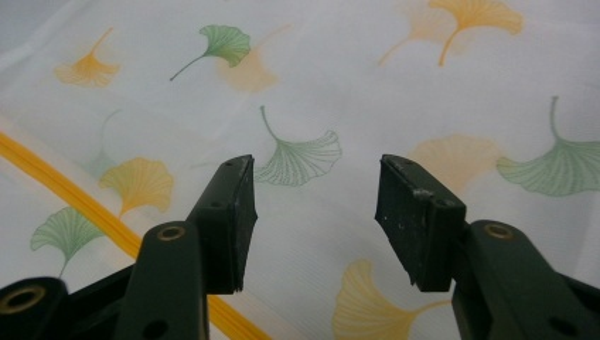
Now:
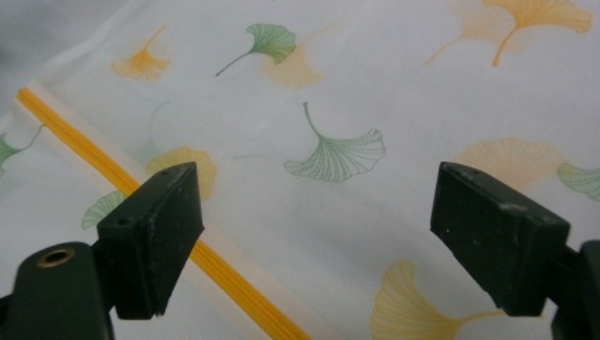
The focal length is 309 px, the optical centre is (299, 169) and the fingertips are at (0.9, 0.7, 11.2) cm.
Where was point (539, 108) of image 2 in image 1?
[480, 105]
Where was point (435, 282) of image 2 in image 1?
[390, 278]
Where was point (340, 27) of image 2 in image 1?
[294, 28]
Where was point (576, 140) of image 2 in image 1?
[512, 135]
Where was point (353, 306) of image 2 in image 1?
[315, 308]
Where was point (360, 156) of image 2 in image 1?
[317, 159]
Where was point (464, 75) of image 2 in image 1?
[413, 75]
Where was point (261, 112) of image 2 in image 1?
[217, 118]
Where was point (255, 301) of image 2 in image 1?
[219, 309]
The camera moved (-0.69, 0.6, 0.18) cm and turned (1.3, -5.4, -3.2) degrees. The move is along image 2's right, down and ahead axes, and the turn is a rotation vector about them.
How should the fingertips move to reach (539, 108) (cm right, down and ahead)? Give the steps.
In image 1: (480, 105)
Lens distortion: small, but the shift is too small to rely on once the turn is undone
Depth by eye ~ 15.5 cm
Right of the camera ~ 12.2 cm
Down from the camera ~ -3.1 cm
From the fingertips = (right, down, depth) - fingertips = (12.2, -3.1, 15.5) - (0.9, 0.7, 11.2) = (11.3, -3.8, 4.3) cm
Between the fingers? no
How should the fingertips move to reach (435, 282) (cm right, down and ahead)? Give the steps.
In image 1: (390, 278)
Lens distortion: small
With the camera's turn undone = (390, 278) rotated by (-1.3, 5.4, 3.2) degrees = (417, 296)
Disparity in x = 417 - 435 = -18 px
Pixels from centre = 417 - 299 = 118 px
Depth = (focal length * move right - pixels from centre * move ahead) / disparity = (309 * (-0.69) - 118 * 0.18) / (-18) = (-213.21 - 21.24) / (-18) = -234.45 / (-18) = 13.0 cm
Right of the camera = (x - centre x) * depth / focal length = (435 - 299) * 13.0 / 309 = 5.7 cm
Down from the camera = (y - centre y) * depth / focal length = (282 - 169) * 13.0 / 309 = 4.8 cm
From the fingertips = (right, down, depth) - fingertips = (5.7, 4.8, 13.0) - (0.9, 0.7, 11.2) = (4.8, 4.1, 1.8) cm
Between the fingers? no
